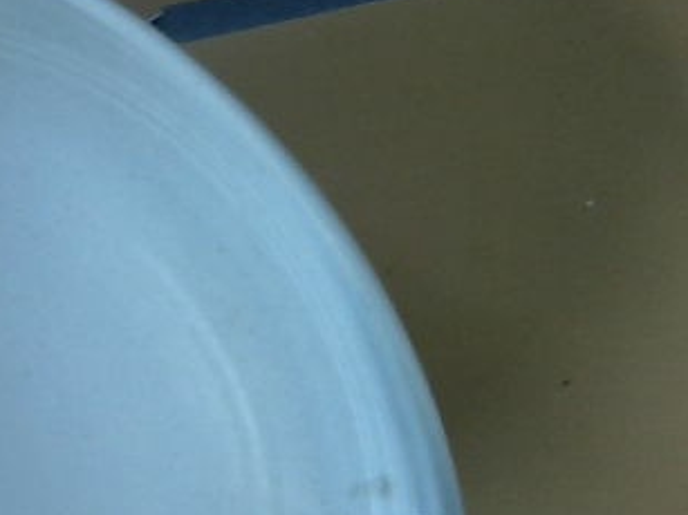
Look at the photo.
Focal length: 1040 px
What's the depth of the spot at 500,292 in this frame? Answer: Roughly 26.2 centimeters
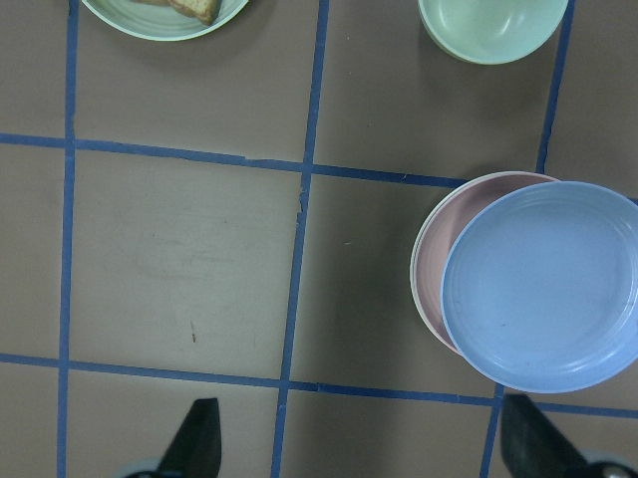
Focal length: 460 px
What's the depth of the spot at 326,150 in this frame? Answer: Roughly 47.8 centimeters
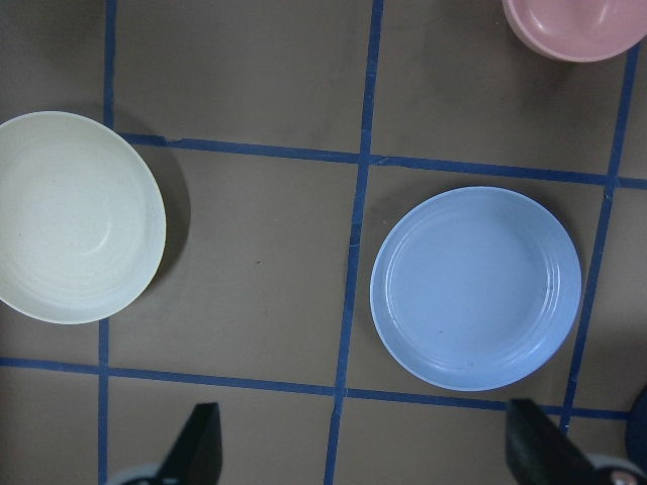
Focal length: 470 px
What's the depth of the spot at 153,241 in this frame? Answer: Roughly 45.2 centimeters
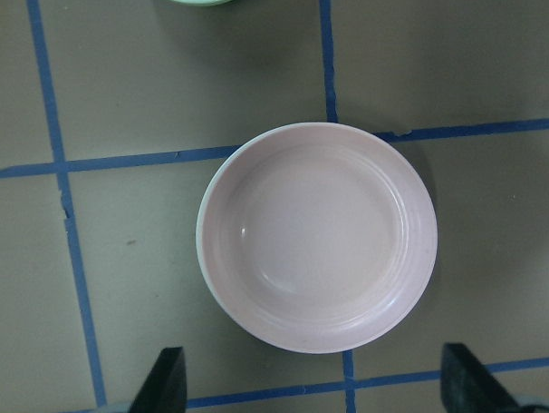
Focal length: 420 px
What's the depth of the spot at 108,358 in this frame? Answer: Roughly 42.1 centimeters
